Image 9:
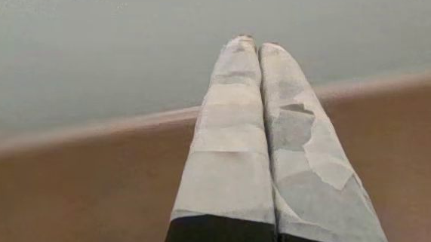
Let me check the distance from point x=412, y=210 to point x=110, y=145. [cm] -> 59.1 cm
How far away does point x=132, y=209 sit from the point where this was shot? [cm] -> 94.8 cm
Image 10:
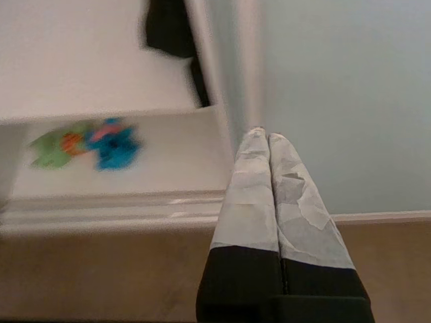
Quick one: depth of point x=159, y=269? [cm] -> 100.1 cm
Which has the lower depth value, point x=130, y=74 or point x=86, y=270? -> Point x=130, y=74
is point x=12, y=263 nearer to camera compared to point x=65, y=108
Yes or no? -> No
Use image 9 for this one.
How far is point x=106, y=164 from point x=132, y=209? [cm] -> 10.3 cm
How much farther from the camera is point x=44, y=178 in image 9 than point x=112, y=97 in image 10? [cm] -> 36.7 cm
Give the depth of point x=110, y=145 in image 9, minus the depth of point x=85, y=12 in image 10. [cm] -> 27.6 cm
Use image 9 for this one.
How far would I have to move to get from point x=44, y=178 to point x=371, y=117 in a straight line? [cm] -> 66.0 cm
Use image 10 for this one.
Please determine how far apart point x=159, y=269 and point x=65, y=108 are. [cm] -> 59.3 cm
